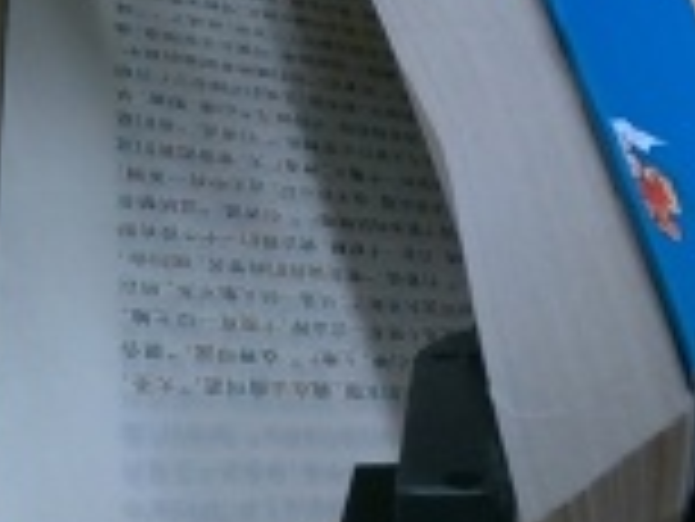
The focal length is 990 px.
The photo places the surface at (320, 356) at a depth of 20.0 centimetres.
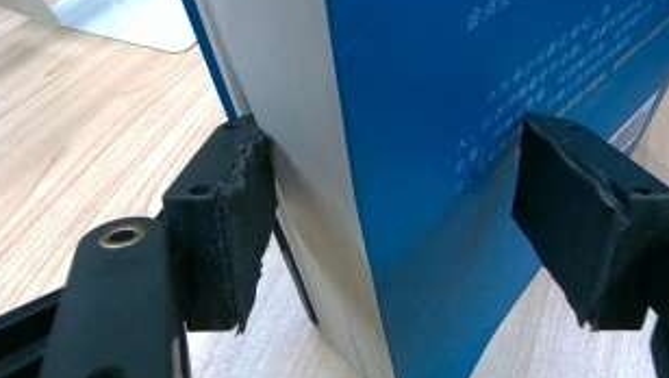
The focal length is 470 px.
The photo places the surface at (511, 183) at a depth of 11.2 centimetres.
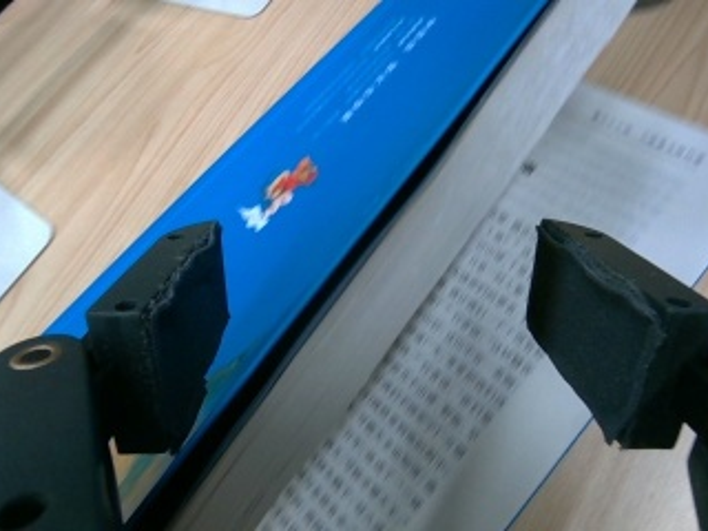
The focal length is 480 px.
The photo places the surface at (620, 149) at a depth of 19.0 centimetres.
